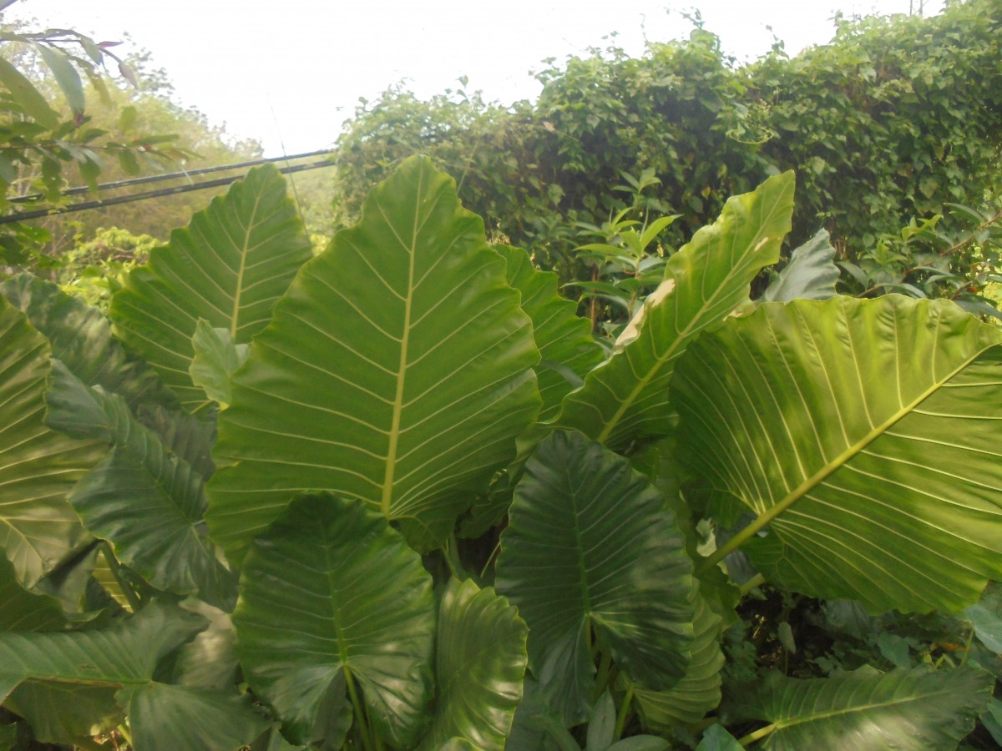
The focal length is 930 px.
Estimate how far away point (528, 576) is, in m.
1.76
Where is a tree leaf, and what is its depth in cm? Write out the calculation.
Location: (382, 374)
Edges: (232, 556), (482, 224)
Span in the image = sqrt((482 - 232)**2 + (556 - 224)**2) = 416 px
Real span ~ 69.8 cm
Distance = focal length * real span / span in the image = 930 * 69.8 / 416 = 156.0 cm
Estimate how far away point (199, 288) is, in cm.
216.4
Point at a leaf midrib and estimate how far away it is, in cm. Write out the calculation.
Location: (401, 369)
Edges: (386, 516), (422, 170)
Span in the image = sqrt((422 - 386)**2 + (516 - 170)**2) = 348 px
Real span ~ 61.9 cm
Distance = focal length * real span / span in the image = 930 * 61.9 / 348 = 165.4 cm
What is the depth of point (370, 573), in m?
1.59
